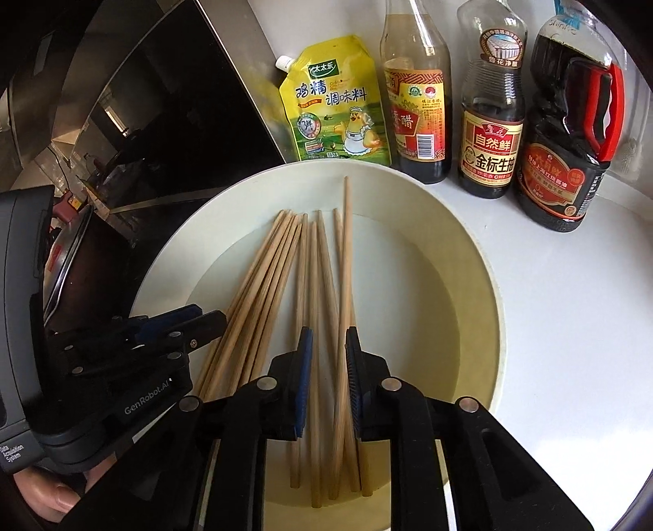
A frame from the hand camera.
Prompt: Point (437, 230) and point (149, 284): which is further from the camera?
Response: point (149, 284)

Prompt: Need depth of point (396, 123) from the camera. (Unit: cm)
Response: 21.1

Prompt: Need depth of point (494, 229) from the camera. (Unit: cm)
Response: 20.9

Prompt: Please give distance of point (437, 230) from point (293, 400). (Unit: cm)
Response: 14.1

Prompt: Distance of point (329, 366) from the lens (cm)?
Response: 16.9

